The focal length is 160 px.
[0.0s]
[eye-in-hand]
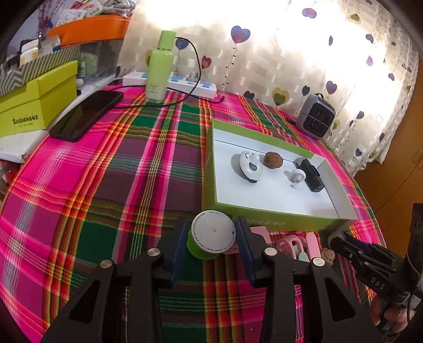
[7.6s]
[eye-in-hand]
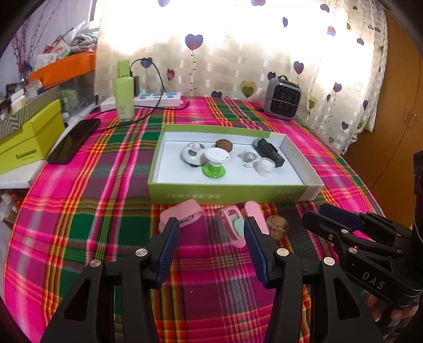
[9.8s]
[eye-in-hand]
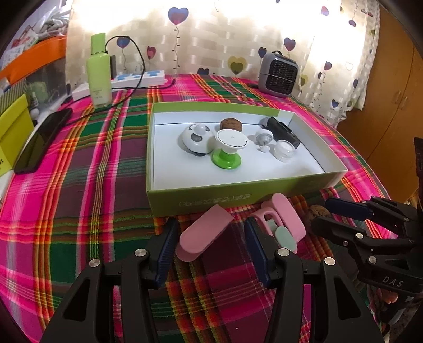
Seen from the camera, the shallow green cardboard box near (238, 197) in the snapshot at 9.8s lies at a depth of 131 millimeters.
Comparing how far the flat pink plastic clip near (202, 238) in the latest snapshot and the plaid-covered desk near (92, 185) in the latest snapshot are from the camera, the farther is the plaid-covered desk.
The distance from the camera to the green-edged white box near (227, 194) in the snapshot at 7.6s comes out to 184 millimeters.
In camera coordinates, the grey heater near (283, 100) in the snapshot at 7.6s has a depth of 424 millimeters.
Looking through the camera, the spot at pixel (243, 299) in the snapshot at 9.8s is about 93 millimeters away.
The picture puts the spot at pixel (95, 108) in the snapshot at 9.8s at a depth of 237 millimeters.
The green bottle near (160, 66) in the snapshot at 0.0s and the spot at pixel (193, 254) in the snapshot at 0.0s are 303 millimeters apart.
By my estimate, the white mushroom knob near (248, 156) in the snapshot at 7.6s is 256 millimeters from the camera.
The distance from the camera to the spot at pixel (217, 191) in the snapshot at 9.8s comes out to 116 millimeters.
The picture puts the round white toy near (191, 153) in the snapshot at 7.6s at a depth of 234 millimeters.
